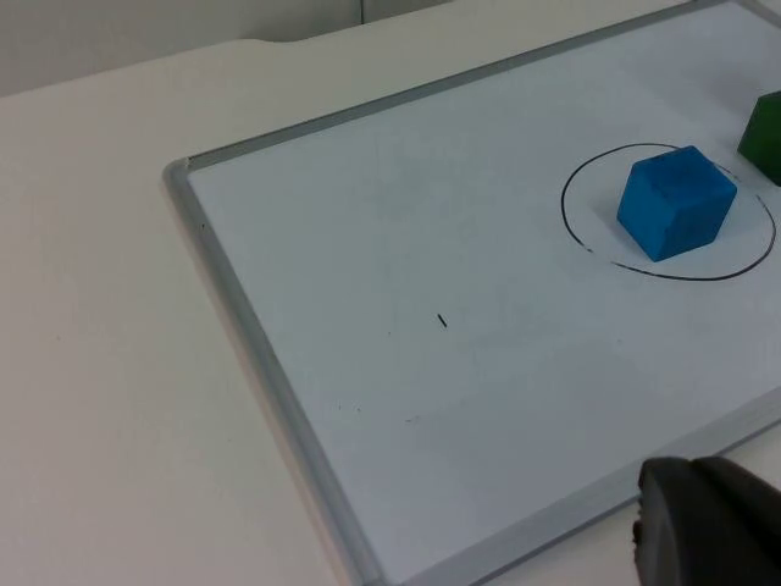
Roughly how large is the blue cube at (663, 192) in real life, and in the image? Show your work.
True size ≈ 7.8 cm
Endpoints: (635, 164), (711, 241)
Size in pixels = √((711 - 635)² + (241 - 164)²) = 108 px
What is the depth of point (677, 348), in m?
0.47
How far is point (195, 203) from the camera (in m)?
0.57
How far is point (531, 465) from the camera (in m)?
0.42
